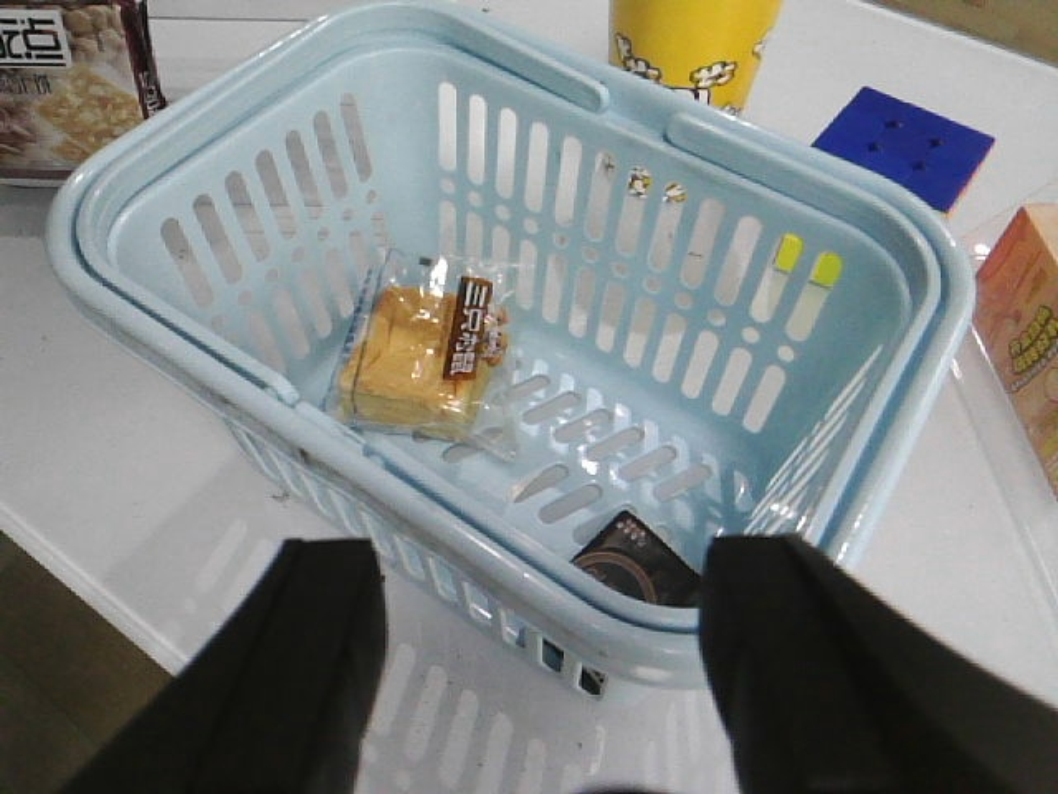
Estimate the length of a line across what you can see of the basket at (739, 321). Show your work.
True size ≈ 25.6 cm
Edges: (345, 529), (662, 91)
Size in the image = sqrt((662 - 345)^2 + (529 - 91)^2) = 541 px
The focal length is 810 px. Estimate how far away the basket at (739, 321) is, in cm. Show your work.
Depth = focal length * true size / size in the image = 810 * 25.6 / 541 = 38.3 cm
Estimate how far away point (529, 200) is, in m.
0.44
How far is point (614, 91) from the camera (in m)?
0.37
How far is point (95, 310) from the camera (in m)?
0.29
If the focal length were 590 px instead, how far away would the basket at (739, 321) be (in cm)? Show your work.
Depth = focal length * true size / size in the image = 590 * 25.6 / 541 = 27.9 cm
